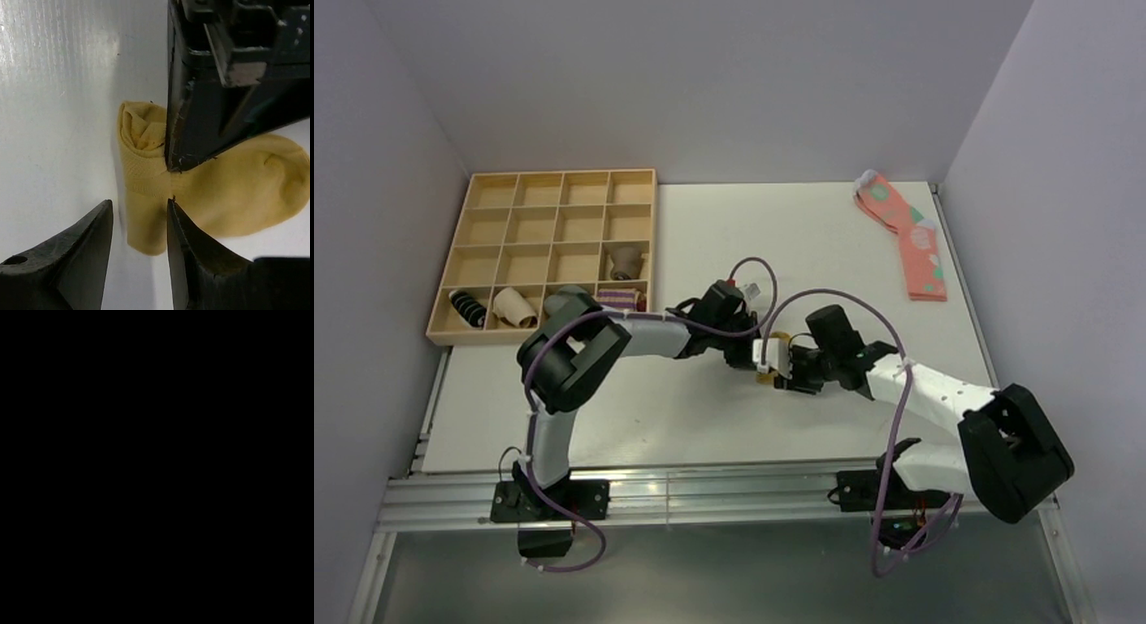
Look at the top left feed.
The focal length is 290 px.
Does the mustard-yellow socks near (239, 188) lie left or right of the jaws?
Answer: right
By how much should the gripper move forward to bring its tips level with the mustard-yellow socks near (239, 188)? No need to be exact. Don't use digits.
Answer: two centimetres
